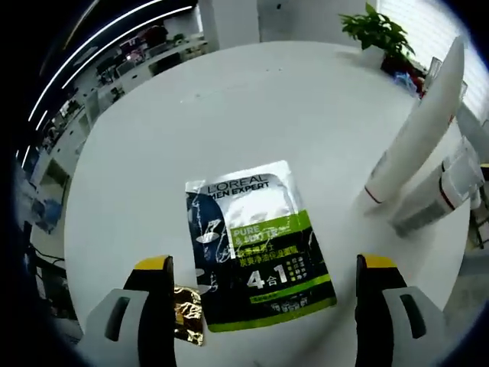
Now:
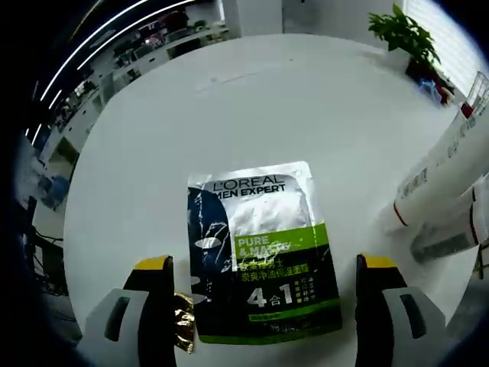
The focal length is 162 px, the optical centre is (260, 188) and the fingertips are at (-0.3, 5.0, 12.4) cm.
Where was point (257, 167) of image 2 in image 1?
[244, 170]
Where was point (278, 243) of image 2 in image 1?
[268, 230]
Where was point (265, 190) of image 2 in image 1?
[252, 188]
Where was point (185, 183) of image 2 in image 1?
[181, 189]
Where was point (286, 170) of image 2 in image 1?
[269, 169]
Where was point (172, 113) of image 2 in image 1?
[163, 128]
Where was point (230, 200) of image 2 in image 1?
[223, 199]
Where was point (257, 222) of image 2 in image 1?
[248, 215]
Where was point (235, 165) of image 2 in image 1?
[224, 169]
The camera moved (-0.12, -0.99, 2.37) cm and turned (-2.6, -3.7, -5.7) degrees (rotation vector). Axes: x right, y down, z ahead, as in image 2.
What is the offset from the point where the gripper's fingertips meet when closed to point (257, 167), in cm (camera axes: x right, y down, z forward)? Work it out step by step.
Match in image 1: (244, 170)
Lens distortion: small
Corrected for the turn = (244, 170) rotated by (2.6, 3.7, 5.7) degrees = (257, 162)
Parallax in y = 162 - 167 = -5 px, too small to triangulate
Depth: about 15.7 cm
Right of the camera = (x - centre x) * depth / focal length = (257 - 260) * 15.7 / 162 = -0.3 cm
Down from the camera = (y - centre y) * depth / focal length = (167 - 188) * 15.7 / 162 = -2.0 cm
Offset = (right, down, depth) - fingertips = (-0.3, -2.0, 15.7) - (-0.3, 5.0, 12.4) = (0.0, -7.0, 3.3) cm
Between the fingers? no
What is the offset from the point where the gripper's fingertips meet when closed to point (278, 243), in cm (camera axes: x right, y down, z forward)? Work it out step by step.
Match in image 1: (268, 230)
Lens distortion: small
Corrected for the turn = (268, 230) rotated by (2.6, 3.7, 5.7) degrees = (275, 224)
Parallax in y = 224 - 243 = -19 px
Pixels from centre = 224 - 188 = 36 px
Depth = (focal length * move down - pixels from centre * move ahead) / parallax = (162 * (-0.99) - 36 * 2.37) / (-19) = (-160.38 - 85.32) / (-19) = -245.7 / (-19) = 12.9 cm
Right of the camera: about 1.6 cm
Down from the camera: about 4.5 cm
Offset = (right, down, depth) - fingertips = (1.6, 4.5, 12.9) - (-0.3, 5.0, 12.4) = (1.9, -0.5, 0.5) cm
Between the fingers? yes
